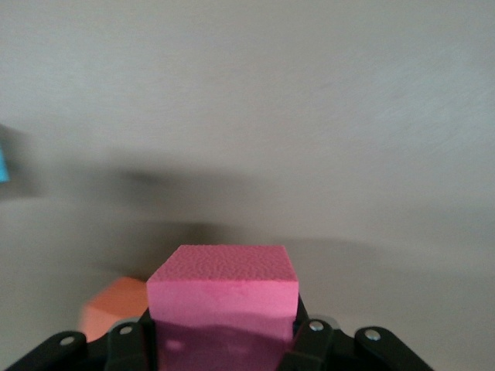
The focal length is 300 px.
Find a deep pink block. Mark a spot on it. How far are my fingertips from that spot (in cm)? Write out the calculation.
Where the fingertips would meet: pixel (229, 295), depth ≈ 16.4 cm
Deep pink block: pixel (222, 301), depth ≈ 11.3 cm
Forward = object depth - fingertip depth = 11.3 - 16.4 = -5.1 cm
Right of the fingertips ≈ 0.1 cm
Down from the fingertips ≈ -1.6 cm
Straight-line distance = √(forward² + right² + down²) = √((-5.1)² + 0.1² + (-1.6)²) = 5.3 cm
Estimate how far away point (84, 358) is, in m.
0.103
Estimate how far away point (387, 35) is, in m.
0.236
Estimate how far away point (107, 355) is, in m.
0.103
